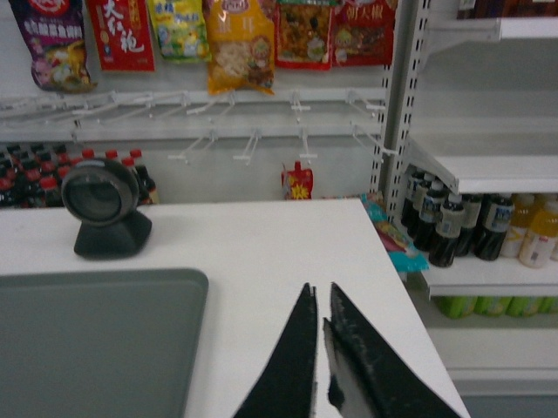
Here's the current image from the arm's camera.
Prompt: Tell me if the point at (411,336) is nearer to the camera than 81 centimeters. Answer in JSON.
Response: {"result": true}

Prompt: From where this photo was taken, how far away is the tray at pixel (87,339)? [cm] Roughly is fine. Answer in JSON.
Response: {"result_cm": 36}

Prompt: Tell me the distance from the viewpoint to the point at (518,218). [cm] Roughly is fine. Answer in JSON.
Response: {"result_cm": 94}

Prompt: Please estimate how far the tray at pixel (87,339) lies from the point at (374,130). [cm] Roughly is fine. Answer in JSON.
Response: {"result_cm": 90}

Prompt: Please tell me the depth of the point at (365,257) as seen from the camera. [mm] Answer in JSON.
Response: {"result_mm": 492}

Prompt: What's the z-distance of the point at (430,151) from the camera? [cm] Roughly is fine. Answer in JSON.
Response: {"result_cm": 90}

